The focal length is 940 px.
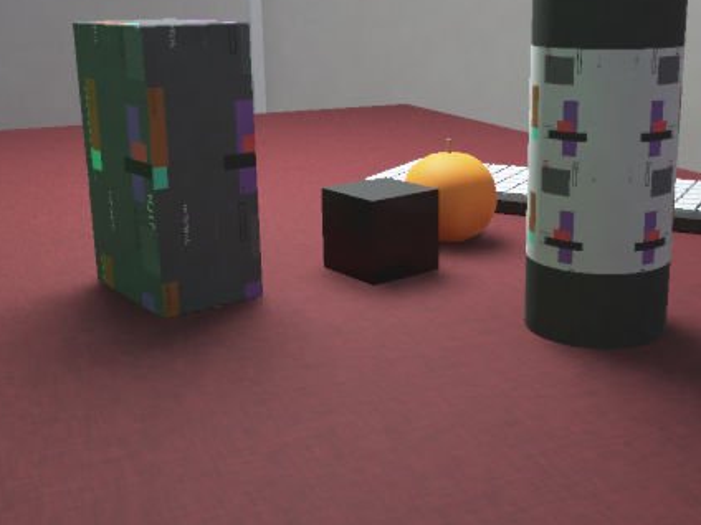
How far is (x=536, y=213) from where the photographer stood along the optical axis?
477 millimetres

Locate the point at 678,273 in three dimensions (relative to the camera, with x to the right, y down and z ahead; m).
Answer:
(0.211, 0.007, 0.591)

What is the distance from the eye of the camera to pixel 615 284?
46.1 centimetres

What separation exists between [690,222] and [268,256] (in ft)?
1.018

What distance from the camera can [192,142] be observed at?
20.46 inches

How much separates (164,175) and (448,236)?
0.225 metres

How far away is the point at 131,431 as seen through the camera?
1.313 ft

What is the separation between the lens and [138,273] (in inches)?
21.75

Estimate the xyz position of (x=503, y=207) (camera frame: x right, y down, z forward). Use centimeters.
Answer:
(12.4, -4.5, 75.4)

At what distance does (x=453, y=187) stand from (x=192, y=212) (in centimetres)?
19.6

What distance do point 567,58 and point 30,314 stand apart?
0.331 m

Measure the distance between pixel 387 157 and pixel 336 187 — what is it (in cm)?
42.2

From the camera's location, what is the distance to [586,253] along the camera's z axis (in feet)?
1.507

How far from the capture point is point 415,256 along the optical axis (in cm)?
59.9

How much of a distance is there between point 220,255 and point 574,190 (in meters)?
0.208

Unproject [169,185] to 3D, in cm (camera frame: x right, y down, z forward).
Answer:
(-9.8, -4.2, 51.7)

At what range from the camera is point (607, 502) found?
0.332m

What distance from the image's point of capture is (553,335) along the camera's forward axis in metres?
0.482
